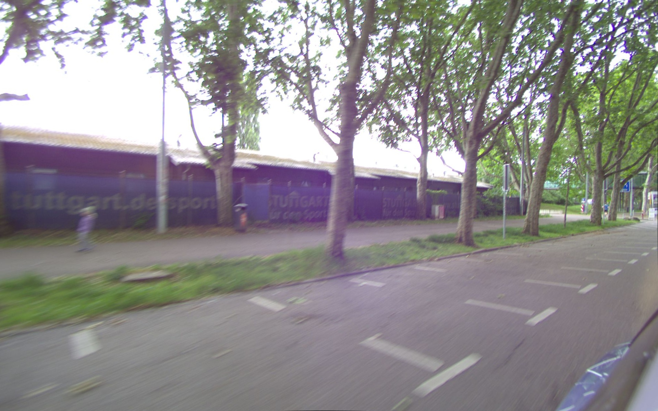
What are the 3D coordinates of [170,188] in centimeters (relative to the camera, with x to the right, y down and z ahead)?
(-635, -50, 1398)

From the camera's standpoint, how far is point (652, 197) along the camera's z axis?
4619cm

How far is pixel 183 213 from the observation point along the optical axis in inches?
569

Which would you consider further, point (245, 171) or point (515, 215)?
point (515, 215)

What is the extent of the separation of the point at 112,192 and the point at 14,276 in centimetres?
702

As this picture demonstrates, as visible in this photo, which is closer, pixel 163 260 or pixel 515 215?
pixel 163 260

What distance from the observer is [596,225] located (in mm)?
25930

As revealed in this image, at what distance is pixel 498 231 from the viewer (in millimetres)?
17903

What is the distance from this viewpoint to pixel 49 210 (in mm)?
11501

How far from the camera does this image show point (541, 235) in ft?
58.0

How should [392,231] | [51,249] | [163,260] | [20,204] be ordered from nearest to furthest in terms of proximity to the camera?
[163,260] → [51,249] → [20,204] → [392,231]

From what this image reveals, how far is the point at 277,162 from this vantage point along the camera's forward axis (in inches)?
918

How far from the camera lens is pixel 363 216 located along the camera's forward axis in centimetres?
2139

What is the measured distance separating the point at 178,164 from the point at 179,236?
7.10 metres

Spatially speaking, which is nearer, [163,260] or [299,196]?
[163,260]

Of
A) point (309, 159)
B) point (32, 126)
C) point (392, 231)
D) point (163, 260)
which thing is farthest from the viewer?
point (309, 159)

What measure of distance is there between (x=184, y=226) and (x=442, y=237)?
10771 millimetres

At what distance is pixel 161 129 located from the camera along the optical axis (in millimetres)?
12535

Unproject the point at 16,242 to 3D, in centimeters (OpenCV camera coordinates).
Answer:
(-864, 110, 954)

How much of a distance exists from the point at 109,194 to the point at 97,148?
16.7ft

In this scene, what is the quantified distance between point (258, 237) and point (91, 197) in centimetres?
609

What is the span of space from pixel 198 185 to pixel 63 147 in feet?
21.4

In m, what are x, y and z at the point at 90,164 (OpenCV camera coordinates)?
(-11.30, -1.71, 16.45)
